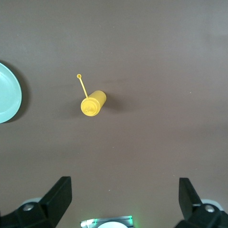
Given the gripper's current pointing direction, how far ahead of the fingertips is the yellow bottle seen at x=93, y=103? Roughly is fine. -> 28 centimetres
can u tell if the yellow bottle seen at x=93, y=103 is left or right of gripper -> Left
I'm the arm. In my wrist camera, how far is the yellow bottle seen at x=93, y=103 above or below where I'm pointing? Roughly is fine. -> 5 centimetres up
